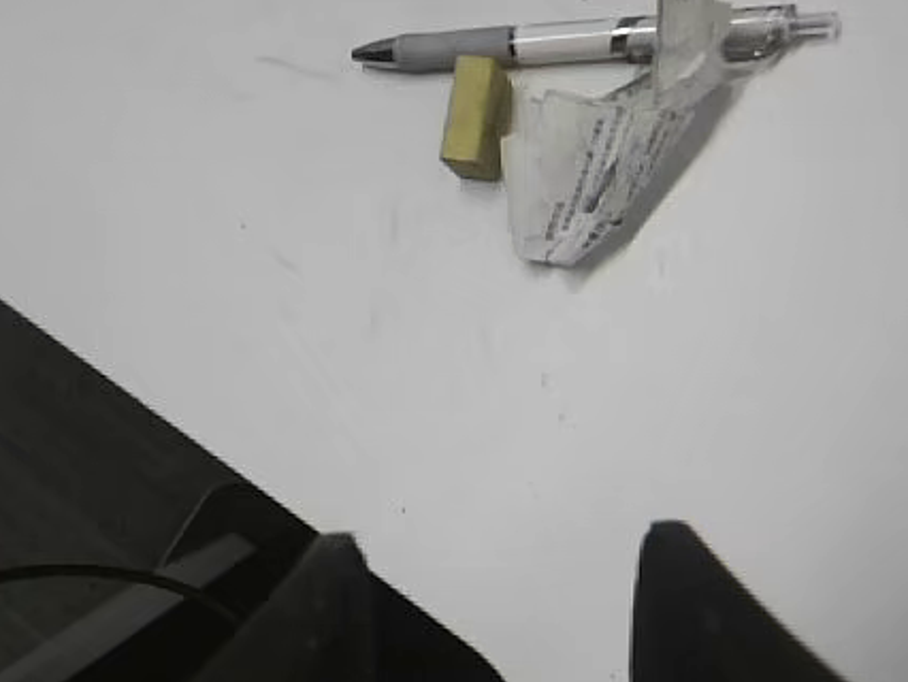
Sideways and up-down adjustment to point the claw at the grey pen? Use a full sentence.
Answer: For a straight-on approach to the grey pen, shift the end effector 1.9 centimetres right and 3.9 centimetres up.
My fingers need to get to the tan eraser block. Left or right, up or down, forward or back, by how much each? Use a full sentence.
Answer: The hand-frame displacement from the fingertips to the tan eraser block is 0.4 centimetres left, 2.1 centimetres up and 20.5 centimetres forward.
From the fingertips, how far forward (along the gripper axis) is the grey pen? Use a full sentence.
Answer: Along where the gripper points, the separation between its tips and the grey pen is 22.7 centimetres.
